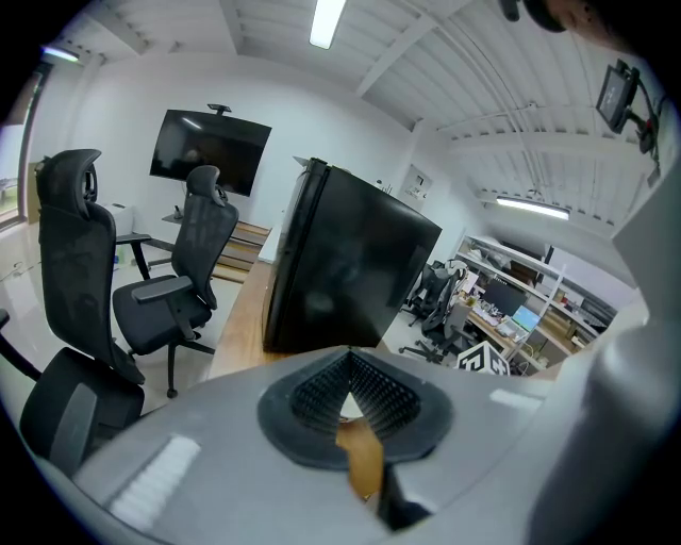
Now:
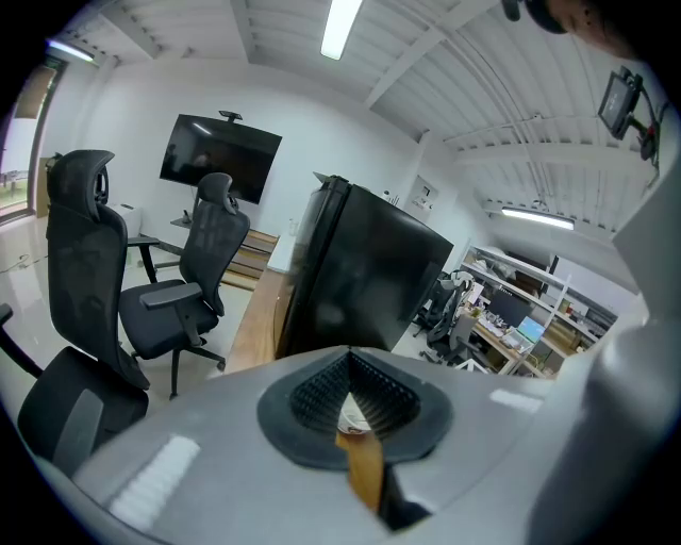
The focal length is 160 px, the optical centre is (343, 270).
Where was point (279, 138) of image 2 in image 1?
[268, 129]
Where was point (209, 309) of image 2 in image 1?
[202, 303]
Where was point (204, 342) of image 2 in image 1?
[198, 336]
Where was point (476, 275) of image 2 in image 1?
[470, 264]
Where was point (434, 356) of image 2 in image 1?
[429, 344]
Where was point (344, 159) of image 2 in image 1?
[336, 148]
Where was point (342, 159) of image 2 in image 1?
[334, 148]
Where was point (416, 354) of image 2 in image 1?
[412, 344]
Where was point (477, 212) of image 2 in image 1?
[471, 201]
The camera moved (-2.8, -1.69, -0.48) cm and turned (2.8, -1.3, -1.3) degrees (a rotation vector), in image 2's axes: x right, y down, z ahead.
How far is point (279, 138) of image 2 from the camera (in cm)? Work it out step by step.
In image 1: (268, 129)
Lens distortion: too large to triangulate
Depth by eye ≈ 119.0 cm
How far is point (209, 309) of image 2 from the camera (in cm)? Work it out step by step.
In image 1: (202, 303)
Lens distortion: too large to triangulate
Depth by eye ≈ 72.0 cm
